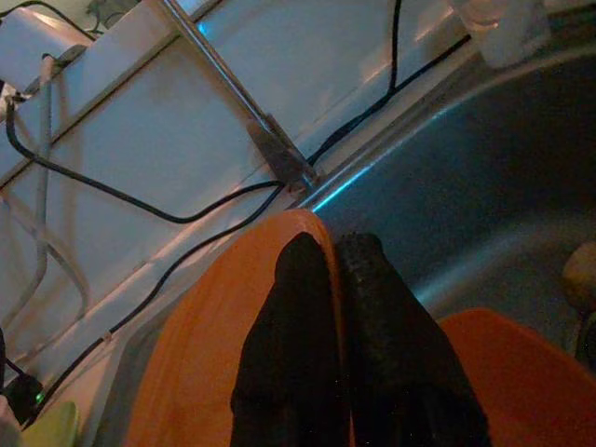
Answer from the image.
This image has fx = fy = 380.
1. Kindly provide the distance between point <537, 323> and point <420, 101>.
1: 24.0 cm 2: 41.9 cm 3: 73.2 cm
1
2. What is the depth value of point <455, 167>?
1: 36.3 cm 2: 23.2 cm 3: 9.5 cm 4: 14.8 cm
1
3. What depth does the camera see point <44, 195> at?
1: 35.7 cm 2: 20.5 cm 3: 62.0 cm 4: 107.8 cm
1
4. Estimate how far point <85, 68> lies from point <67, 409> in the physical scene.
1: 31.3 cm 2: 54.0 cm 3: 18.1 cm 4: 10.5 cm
1
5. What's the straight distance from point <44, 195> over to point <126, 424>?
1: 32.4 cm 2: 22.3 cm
2
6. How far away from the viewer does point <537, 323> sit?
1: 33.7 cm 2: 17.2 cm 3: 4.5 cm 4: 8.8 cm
1
